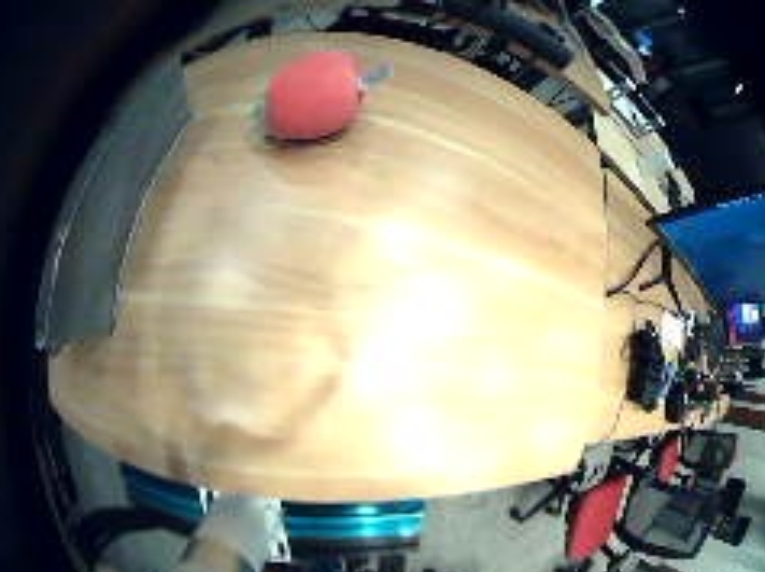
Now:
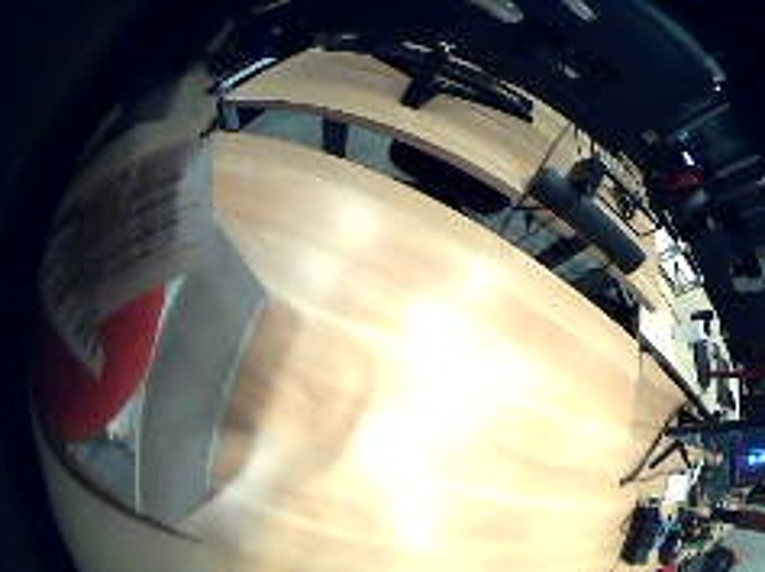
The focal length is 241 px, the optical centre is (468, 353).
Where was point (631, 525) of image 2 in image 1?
[631, 354]
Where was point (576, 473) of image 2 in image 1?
[544, 242]
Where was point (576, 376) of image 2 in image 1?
[519, 142]
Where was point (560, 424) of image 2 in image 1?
[508, 180]
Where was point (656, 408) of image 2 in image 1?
[632, 224]
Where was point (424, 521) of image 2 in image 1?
[339, 273]
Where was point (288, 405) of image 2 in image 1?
[197, 179]
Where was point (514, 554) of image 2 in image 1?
[484, 338]
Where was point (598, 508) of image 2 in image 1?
[586, 301]
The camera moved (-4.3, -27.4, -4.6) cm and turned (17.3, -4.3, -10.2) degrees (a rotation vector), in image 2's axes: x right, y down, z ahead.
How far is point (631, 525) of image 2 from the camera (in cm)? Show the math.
In image 1: (631, 354)
Lens distortion: too large to triangulate
Estimated depth ≈ 53.5 cm
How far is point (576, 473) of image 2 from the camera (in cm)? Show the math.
In image 1: (544, 242)
Lens distortion: too large to triangulate
Estimated depth ≈ 42.0 cm
